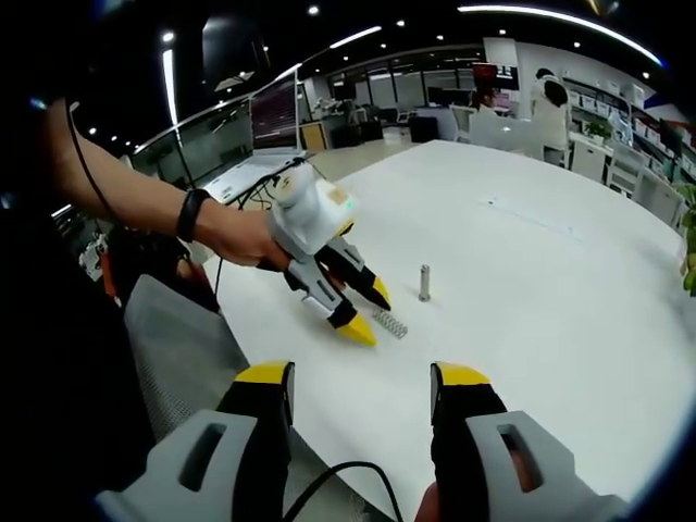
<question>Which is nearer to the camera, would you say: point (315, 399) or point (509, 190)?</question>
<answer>point (315, 399)</answer>
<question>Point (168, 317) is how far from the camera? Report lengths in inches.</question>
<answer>about 9.4 inches</answer>
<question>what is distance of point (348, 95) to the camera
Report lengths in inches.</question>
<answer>about 166.4 inches</answer>
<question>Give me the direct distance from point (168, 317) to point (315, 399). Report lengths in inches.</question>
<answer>about 9.3 inches</answer>
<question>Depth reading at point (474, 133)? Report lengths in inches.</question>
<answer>about 39.1 inches</answer>
